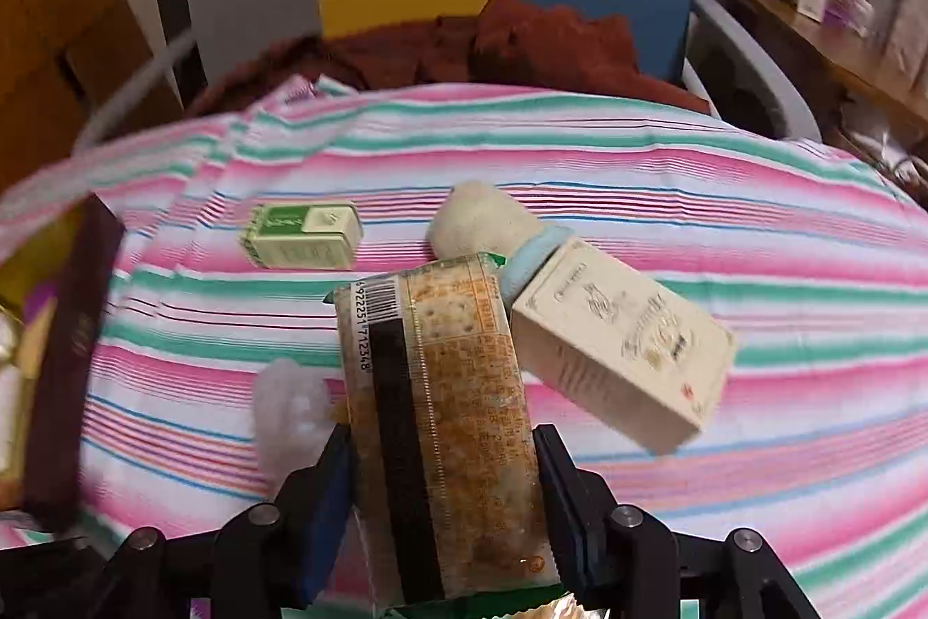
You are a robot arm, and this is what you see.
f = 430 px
Q1. How wide does the cracker packet measure in mm? A rough figure will do.
A1. 46 millimeters

Q2. How far is the cracker packet from where the picture was taken in mm? A rough figure will do.
A2. 104 millimeters

